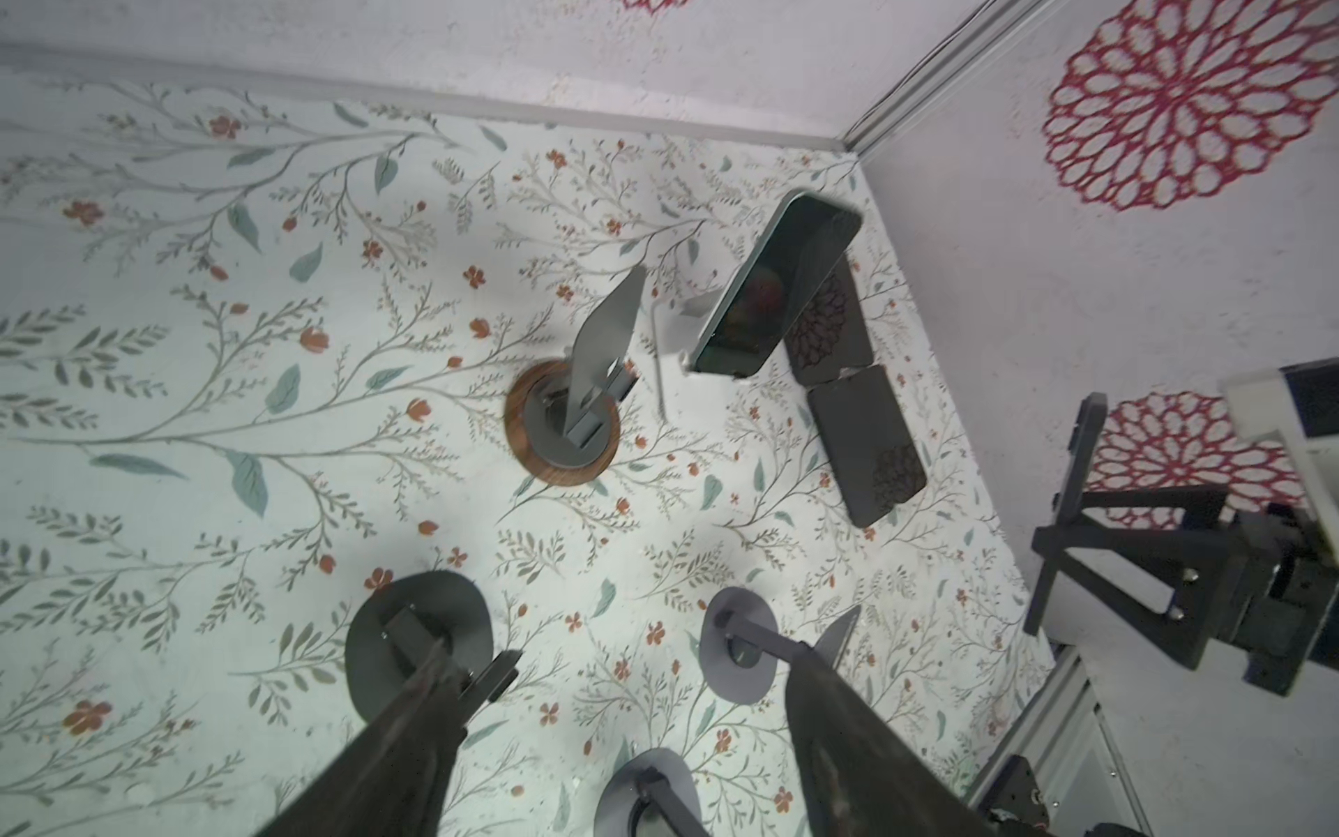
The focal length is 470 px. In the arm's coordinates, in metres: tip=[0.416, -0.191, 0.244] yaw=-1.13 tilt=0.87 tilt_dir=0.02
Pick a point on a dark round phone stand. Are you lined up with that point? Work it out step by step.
Dark round phone stand: pixel (648, 800)
Spot straight below the gripper: (459, 610)
Error right in the image ~ 0.132 m
Error up in the image ~ -0.116 m
Image right, in the arm's axes = (cos(yaw), sin(yaw)) = (cos(-1.13), sin(-1.13)) = (0.427, -0.904)
Image up, in the arm's axes = (-sin(yaw), cos(yaw)) = (0.904, 0.427)
Move = error right * image right + error up * image up = 0.132 * (0.427, -0.904) + (-0.116) * (0.904, 0.427) = (-0.049, -0.169) m
Goal = tip + move = (0.416, -0.191) + (-0.049, -0.169) = (0.367, -0.360) m
Length of the move = sqrt((-0.049)**2 + (-0.169)**2) = 0.176 m
Lined up (within 0.02 m)? 0.176 >= 0.02, so no
